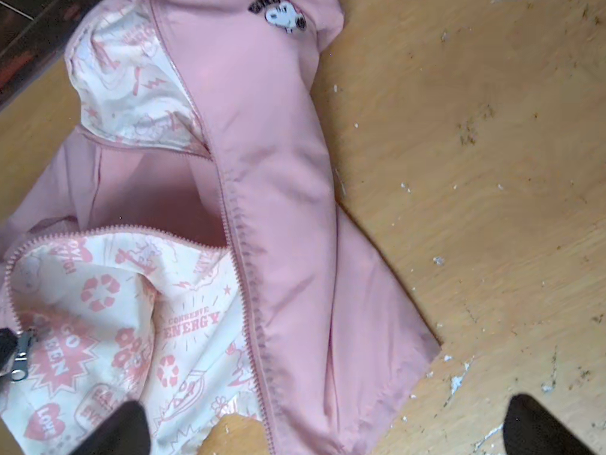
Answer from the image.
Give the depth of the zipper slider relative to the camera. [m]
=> 0.304 metres
